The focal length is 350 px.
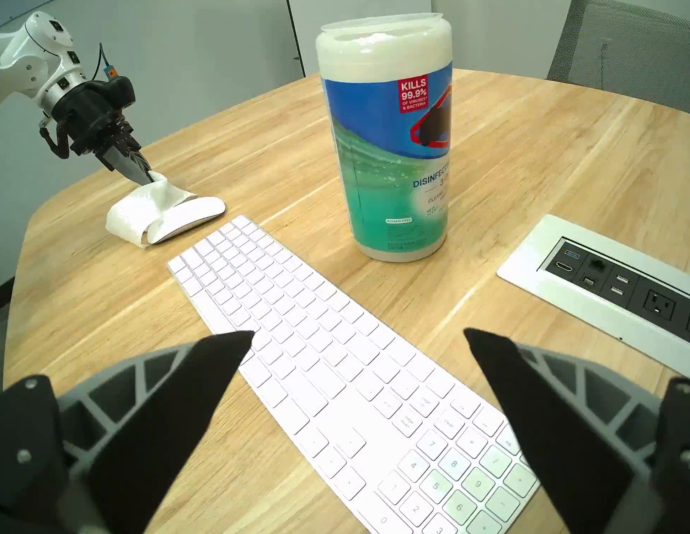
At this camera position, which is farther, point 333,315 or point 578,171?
point 578,171

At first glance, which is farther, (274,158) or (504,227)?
(274,158)

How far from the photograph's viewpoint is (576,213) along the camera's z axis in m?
0.367

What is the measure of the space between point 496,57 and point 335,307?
267.8 cm

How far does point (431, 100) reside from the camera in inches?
9.55

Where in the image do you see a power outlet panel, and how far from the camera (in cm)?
(632, 299), 27.8 cm

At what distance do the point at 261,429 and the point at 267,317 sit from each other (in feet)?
0.334

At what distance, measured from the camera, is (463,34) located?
2.281 m

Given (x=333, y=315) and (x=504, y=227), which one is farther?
(x=504, y=227)

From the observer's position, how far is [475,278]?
32.8 centimetres

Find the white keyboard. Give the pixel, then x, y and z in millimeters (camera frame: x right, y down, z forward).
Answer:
(332, 368), at (-11, 82, 280)

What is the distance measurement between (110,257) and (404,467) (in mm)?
452

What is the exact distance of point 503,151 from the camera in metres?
0.484

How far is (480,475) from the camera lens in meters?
0.207

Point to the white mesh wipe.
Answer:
(137, 210)

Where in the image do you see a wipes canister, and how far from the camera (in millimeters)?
(387,137), 257 millimeters

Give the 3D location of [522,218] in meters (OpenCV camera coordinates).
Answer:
(0.202, -0.054, 0.375)

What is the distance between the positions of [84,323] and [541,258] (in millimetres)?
503

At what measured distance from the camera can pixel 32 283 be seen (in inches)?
17.48

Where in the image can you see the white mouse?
(193,214)

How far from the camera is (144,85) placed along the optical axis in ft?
5.285

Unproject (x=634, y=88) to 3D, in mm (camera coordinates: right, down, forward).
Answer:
(694, -423, 673)
